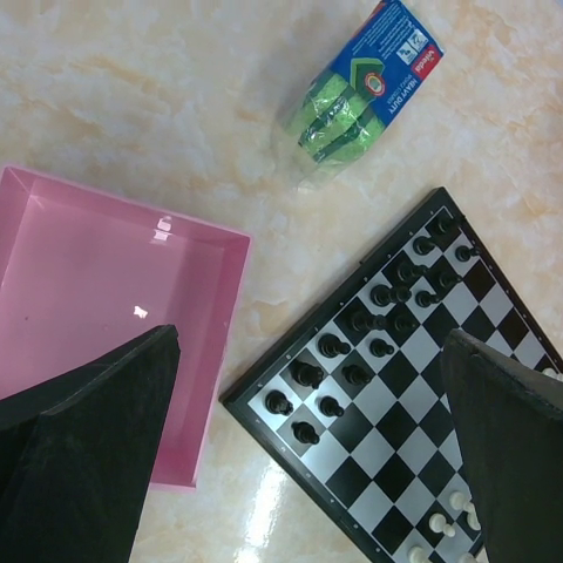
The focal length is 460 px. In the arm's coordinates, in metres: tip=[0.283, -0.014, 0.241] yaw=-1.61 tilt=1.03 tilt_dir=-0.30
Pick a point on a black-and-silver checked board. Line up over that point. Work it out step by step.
Black-and-silver checked board: at (382, 469)
Going straight down, the gripper lands at: (196, 335)
Gap right in the image ≈ 0.160 m
Gap up in the image ≈ -0.115 m
Image right, in the arm's axes = (cos(yaw), sin(yaw)) = (cos(-1.61), sin(-1.61)) = (-0.039, -0.999)
Image up, in the arm's axes = (-sin(yaw), cos(yaw)) = (0.999, -0.039)
Move = gap right * image right + gap up * image up = 0.160 * (-0.039, -0.999) + (-0.115) * (0.999, -0.039) = (-0.121, -0.155) m
Target = tip + move = (0.283, -0.014) + (-0.121, -0.155) = (0.162, -0.169) m
Distance to move = sqrt((-0.121)^2 + (-0.155)^2) = 0.197 m
Lined up already (within 0.02 m)? 0.197 >= 0.02, so no
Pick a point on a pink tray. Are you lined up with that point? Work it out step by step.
Pink tray: at (80, 269)
Going straight down, the gripper lands at: (196, 335)
Gap right in the image ≈ -0.083 m
Gap up in the image ≈ 0.046 m
Image right, in the arm's axes = (cos(yaw), sin(yaw)) = (cos(-1.61), sin(-1.61)) = (-0.039, -0.999)
Image up, in the arm's axes = (-sin(yaw), cos(yaw)) = (0.999, -0.039)
Move = gap right * image right + gap up * image up = -0.083 * (-0.039, -0.999) + 0.046 * (0.999, -0.039) = (0.049, 0.081) m
Target = tip + move = (0.283, -0.014) + (0.049, 0.081) = (0.332, 0.067) m
Distance to move = sqrt(0.049^2 + 0.081^2) = 0.095 m
Lined up (within 0.02 m)? 0.095 >= 0.02, so no
